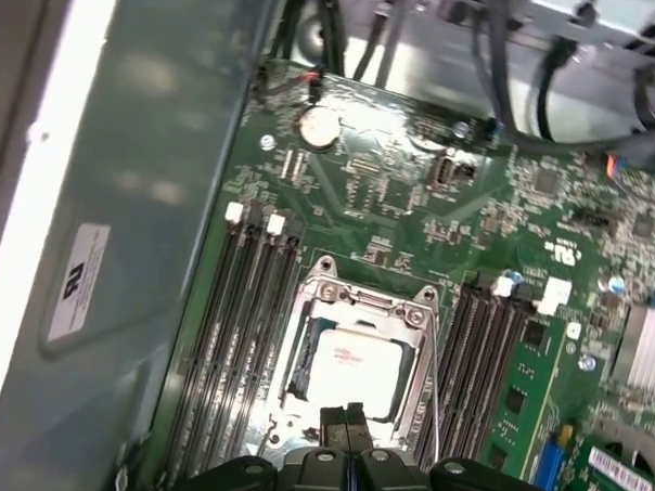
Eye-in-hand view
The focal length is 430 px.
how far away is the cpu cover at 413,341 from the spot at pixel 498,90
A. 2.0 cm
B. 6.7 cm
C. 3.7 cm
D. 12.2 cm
D

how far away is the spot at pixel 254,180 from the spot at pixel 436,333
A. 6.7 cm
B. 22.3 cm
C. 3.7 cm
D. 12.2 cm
D

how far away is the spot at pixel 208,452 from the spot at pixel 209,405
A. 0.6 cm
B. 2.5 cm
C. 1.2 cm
B

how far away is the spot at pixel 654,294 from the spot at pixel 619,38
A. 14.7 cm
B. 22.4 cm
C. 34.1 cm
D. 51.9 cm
A

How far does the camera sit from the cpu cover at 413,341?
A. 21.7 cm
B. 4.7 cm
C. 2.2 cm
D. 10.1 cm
A

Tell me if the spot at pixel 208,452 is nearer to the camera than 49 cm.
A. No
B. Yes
B

